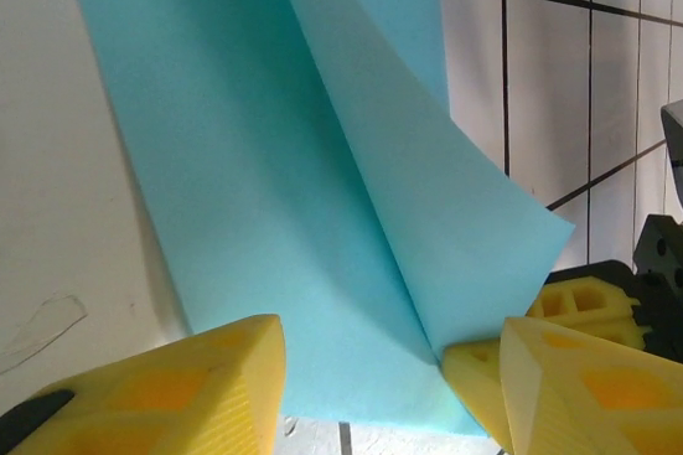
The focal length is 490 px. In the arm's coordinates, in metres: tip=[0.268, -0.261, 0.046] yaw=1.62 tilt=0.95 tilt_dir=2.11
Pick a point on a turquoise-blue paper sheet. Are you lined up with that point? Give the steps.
Turquoise-blue paper sheet: pixel (317, 195)
Going straight down, the gripper lands at: (273, 298)
Error right in the image: about 0.013 m
Error up in the image: about 0.023 m
Image right, in the arm's axes = (cos(yaw), sin(yaw)) = (cos(1.62), sin(1.62)) = (-0.049, 0.999)
Image up, in the arm's axes = (-sin(yaw), cos(yaw)) = (-0.999, -0.049)
Move = error right * image right + error up * image up = 0.013 * (-0.049, 0.999) + 0.023 * (-0.999, -0.049) = (-0.024, 0.012) m
Target = tip + move = (0.268, -0.261) + (-0.024, 0.012) = (0.244, -0.249) m
Length of the move = sqrt((-0.024)^2 + 0.012^2) = 0.027 m
Lined up (within 0.02 m)? 0.027 >= 0.02, so no
